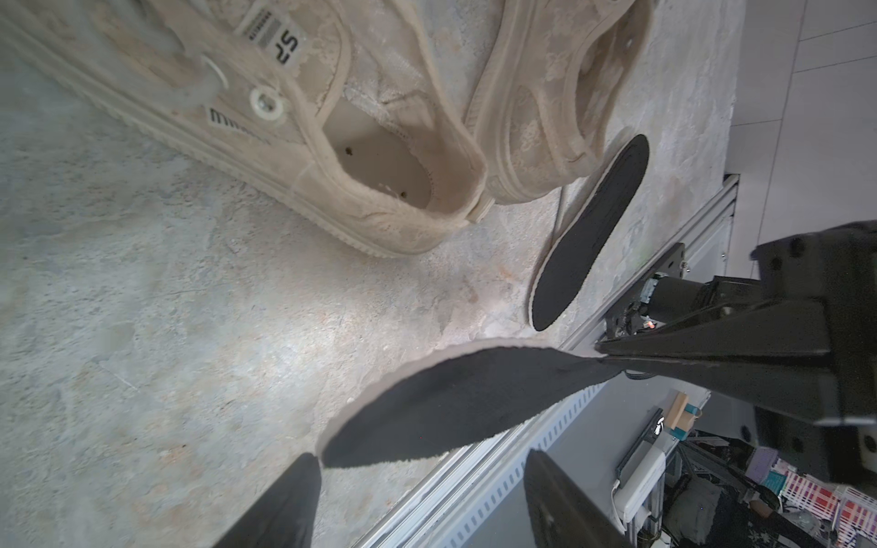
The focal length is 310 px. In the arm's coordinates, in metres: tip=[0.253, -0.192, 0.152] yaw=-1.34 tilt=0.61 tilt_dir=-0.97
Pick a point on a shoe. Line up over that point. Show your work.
Shoe: pixel (370, 222)
Spot straight below the gripper: (315, 321)
Gap right in the image ≈ 0.014 m
Gap up in the image ≈ 0.064 m
Image right, in the arm's axes = (cos(yaw), sin(yaw)) = (cos(-1.34), sin(-1.34)) = (0.229, -0.973)
Image up, in the arm's axes = (-sin(yaw), cos(yaw)) = (0.973, 0.229)
Move = gap right · image right + gap up · image up = 0.014 · (0.229, -0.973) + 0.064 · (0.973, 0.229) = (0.065, 0.001) m
Target = tip + move = (0.253, -0.192) + (0.065, 0.001) = (0.318, -0.191) m
Distance to move = √(0.065² + 0.001²) = 0.065 m
Lined up before moving (within 0.02 m)? 0.065 ≥ 0.02, so no
